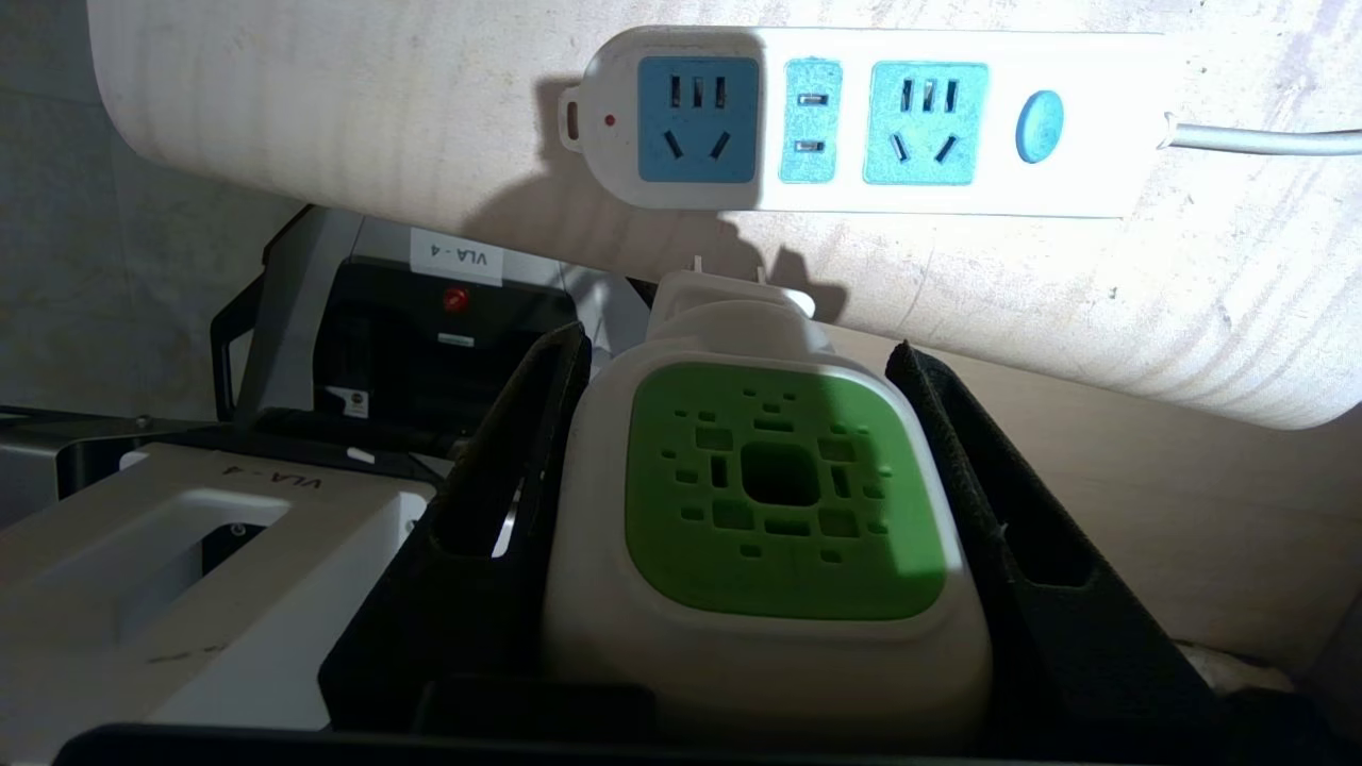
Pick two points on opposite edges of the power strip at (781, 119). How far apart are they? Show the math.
Real span ≈ 17.8 cm
Endpoints: (558, 115), (1167, 126)
Span in the image = sqrt((1167 - 558)^2 + (126 - 115)^2) = 609 px
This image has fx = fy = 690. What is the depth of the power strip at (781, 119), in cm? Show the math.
Depth = focal length * real span / span in the image = 690 * 17.8 / 609 = 20.2 cm
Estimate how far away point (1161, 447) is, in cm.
106.5
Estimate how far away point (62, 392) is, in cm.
105.8
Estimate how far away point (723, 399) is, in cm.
9.5
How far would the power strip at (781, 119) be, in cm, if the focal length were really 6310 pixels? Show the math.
Depth = focal length * real span / span in the image = 6310 * 17.8 / 609 = 184.4 cm
